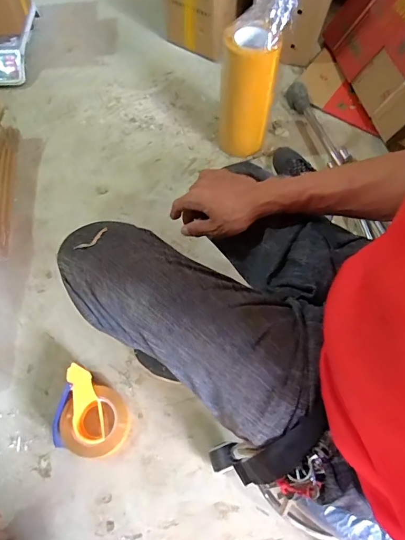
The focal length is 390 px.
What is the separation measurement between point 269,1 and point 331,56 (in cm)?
48.4

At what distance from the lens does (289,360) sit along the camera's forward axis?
41.7 centimetres

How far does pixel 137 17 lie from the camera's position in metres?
1.426

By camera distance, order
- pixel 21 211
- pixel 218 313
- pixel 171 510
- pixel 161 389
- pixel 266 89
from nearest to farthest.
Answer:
pixel 218 313
pixel 171 510
pixel 161 389
pixel 266 89
pixel 21 211

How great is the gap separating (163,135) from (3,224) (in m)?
0.509

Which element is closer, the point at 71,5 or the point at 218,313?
the point at 218,313

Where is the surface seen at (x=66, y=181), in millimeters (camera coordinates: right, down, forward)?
(-375, -243, 1071)

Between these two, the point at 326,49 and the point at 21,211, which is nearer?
the point at 21,211

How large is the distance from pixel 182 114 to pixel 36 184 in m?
0.478

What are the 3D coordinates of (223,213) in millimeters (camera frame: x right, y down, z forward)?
(29, -78, 535)

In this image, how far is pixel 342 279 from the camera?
0.395 m

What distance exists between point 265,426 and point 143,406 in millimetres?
444

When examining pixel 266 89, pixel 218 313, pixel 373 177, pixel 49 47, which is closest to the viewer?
pixel 218 313

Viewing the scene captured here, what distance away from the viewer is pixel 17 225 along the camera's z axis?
1033 millimetres

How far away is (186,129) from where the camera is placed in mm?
1157

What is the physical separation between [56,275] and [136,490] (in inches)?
19.46

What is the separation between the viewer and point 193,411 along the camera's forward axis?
0.812 m

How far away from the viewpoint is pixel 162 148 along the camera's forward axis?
1.135 m

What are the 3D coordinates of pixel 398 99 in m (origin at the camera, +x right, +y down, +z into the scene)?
(0.519, -0.450, 1.035)

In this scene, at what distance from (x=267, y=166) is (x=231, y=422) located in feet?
2.741

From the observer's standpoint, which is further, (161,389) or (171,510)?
(161,389)

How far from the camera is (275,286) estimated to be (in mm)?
530

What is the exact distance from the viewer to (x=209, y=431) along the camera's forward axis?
2.583 feet
